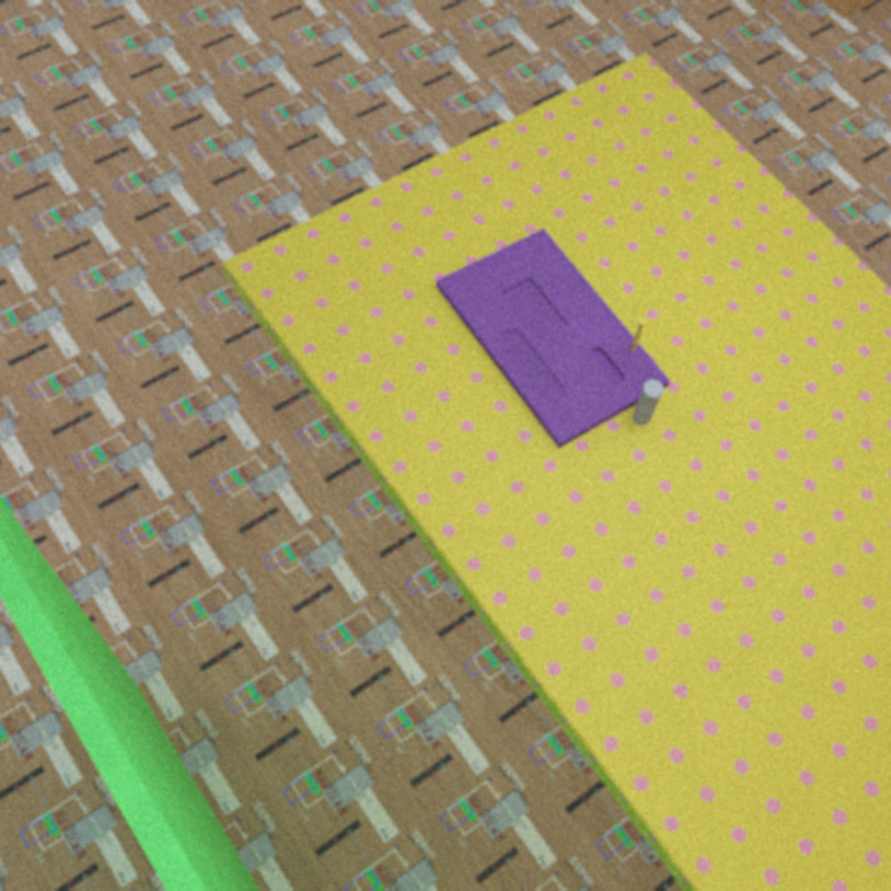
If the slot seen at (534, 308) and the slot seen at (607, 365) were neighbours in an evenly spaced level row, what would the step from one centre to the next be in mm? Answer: approximately 92 mm
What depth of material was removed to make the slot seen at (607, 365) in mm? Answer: approximately 6 mm
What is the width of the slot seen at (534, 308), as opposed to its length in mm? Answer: approximately 36 mm
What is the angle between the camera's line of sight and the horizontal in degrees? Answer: approximately 62°
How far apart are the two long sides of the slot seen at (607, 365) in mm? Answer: approximately 15 mm
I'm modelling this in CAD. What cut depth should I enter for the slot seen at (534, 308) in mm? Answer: approximately 4 mm
